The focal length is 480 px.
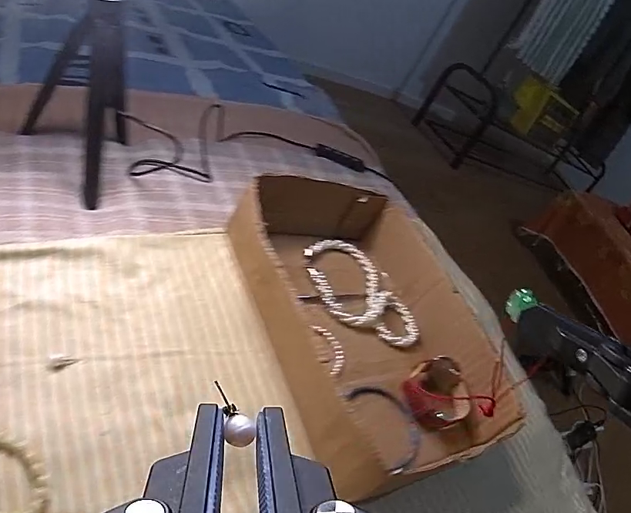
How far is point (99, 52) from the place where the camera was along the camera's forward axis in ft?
1.072

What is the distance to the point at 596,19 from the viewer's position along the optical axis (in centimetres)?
173.4

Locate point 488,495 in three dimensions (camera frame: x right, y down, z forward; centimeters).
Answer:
(15.5, 19.5, 34.7)

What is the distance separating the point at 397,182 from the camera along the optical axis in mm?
1555

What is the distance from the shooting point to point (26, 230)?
31.5cm

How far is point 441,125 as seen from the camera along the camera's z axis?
220.9 cm

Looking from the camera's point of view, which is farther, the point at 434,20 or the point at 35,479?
the point at 434,20

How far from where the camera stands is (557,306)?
154.3cm

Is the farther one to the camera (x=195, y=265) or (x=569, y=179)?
(x=569, y=179)

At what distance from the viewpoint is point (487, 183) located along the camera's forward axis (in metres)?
2.017

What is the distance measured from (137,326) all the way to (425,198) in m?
1.392

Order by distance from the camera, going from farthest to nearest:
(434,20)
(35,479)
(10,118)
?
(434,20) → (10,118) → (35,479)

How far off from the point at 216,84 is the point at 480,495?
25.23 inches

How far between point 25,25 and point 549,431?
0.927 m

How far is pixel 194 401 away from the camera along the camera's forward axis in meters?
0.286

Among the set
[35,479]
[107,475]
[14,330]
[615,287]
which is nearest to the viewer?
[35,479]

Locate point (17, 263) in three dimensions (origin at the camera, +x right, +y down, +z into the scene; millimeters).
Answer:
(-208, 1, 287)

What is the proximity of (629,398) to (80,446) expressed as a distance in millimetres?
270

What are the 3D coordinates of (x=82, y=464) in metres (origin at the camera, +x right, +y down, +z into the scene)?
(-0.126, 0.115, 0.221)

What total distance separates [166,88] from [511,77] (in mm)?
2037

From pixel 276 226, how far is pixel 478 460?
0.910 ft

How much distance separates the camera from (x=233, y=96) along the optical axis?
2.221 feet

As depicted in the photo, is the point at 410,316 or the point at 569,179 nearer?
the point at 410,316
